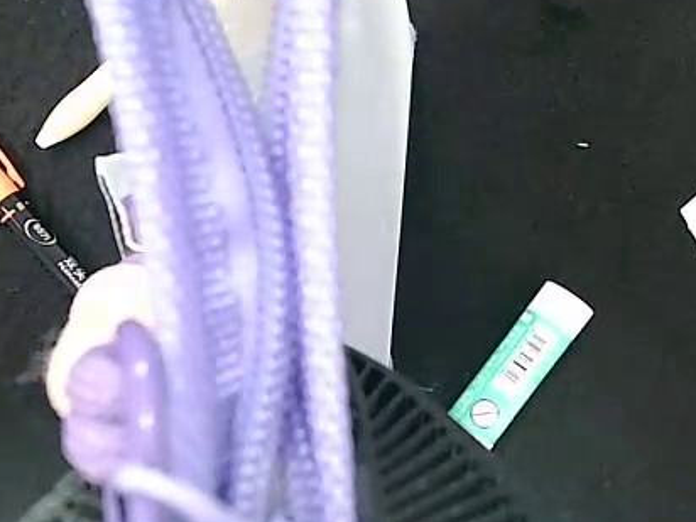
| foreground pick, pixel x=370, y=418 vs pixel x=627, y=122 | pixel x=370, y=418 |
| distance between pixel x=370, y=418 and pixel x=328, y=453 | 0.010m |
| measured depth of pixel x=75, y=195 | 0.269m |
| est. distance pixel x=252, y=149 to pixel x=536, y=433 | 0.218m |
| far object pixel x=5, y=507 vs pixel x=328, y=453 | pixel x=5, y=507 |
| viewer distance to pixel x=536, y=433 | 0.288m |
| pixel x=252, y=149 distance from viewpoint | 0.104m |
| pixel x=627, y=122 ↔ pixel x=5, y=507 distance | 0.266m |
